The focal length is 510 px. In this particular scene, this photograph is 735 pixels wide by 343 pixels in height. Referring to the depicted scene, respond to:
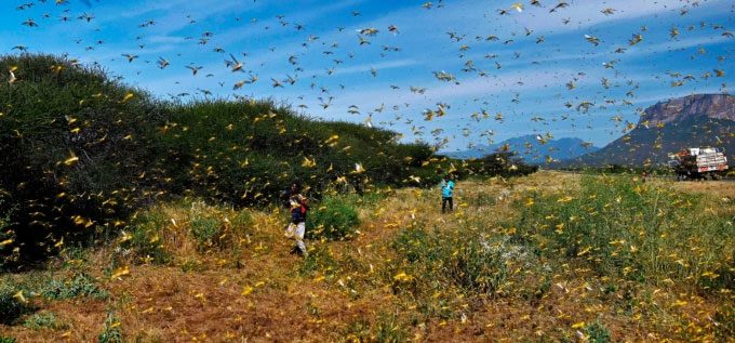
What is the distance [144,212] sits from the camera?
1485cm

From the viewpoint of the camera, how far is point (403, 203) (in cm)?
2181

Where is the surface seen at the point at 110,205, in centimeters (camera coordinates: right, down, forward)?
(-726, 95, 1444)

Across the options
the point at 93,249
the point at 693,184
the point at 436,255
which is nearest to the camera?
the point at 436,255

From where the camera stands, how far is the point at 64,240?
12.9 meters

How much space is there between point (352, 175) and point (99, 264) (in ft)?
52.1

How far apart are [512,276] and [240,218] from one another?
8.31 metres

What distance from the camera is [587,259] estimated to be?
10867 millimetres

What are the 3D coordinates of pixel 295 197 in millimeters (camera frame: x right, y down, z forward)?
(-1835, 662, 13031)

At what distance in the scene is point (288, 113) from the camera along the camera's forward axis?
2864 centimetres

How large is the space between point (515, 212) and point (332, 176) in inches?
375

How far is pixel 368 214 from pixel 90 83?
11.8 meters

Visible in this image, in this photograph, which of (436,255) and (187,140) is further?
(187,140)

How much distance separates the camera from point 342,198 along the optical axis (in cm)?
2044

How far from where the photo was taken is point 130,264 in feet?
38.4

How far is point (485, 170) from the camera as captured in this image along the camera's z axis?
4169cm

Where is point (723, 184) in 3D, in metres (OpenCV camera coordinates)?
(23.39, 0.85, 33.53)

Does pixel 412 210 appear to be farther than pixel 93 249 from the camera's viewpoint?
Yes

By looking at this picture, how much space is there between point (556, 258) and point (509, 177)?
31.6 m

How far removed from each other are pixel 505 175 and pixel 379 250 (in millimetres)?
32198

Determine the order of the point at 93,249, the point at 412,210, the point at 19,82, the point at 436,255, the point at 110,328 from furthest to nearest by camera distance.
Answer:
1. the point at 412,210
2. the point at 19,82
3. the point at 93,249
4. the point at 436,255
5. the point at 110,328

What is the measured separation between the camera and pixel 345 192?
2412 centimetres
